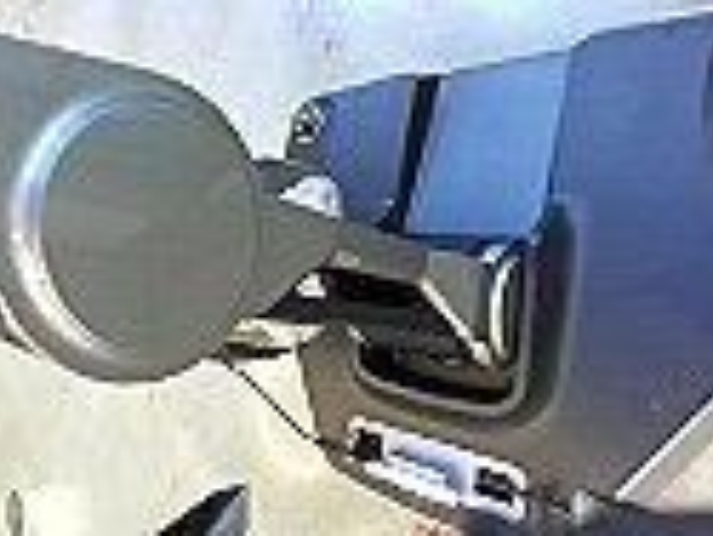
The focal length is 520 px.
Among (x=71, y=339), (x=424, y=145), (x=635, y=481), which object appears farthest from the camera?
(x=424, y=145)

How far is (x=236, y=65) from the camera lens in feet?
3.951

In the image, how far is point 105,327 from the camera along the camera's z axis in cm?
21.9

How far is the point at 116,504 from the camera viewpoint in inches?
61.08

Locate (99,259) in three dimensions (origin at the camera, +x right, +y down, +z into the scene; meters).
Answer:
(-0.107, -0.004, 0.212)

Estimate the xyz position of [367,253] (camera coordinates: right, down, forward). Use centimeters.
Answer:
(0.8, -1.0, 38.3)

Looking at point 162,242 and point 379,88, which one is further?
point 379,88

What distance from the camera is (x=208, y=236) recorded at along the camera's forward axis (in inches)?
9.63

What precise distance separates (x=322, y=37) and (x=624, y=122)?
0.707m

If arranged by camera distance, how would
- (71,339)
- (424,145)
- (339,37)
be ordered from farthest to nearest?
(339,37) > (424,145) > (71,339)

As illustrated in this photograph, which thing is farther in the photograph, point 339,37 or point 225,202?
point 339,37

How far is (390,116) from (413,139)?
1.74 inches

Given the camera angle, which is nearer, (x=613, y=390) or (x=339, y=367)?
(x=613, y=390)

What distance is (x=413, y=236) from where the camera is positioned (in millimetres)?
652

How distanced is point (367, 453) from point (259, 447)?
640mm

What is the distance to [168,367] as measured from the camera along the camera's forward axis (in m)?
0.240

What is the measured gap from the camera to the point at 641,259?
0.483 metres

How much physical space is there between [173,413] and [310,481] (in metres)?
0.510

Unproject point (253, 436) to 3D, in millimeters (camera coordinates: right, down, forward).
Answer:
(-243, 399, 1211)

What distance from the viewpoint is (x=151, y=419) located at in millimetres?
1467

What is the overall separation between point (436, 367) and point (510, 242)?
16.2cm

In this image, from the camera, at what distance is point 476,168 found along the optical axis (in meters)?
0.612

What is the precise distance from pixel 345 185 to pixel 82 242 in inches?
20.15
